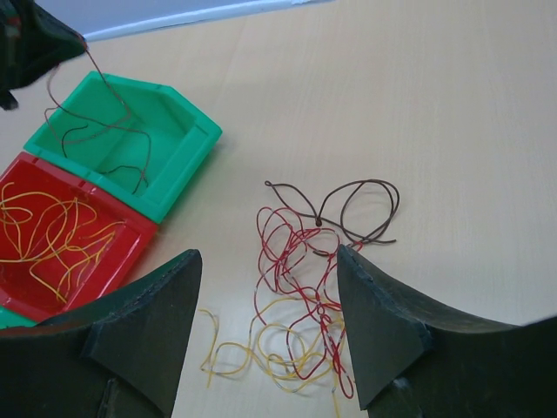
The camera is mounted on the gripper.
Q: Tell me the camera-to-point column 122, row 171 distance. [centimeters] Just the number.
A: 42
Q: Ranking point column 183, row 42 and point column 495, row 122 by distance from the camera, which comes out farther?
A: point column 183, row 42
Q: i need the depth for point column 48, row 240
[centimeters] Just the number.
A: 39
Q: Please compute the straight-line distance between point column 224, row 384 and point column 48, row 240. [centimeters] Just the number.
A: 27
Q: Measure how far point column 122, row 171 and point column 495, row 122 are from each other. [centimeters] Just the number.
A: 41
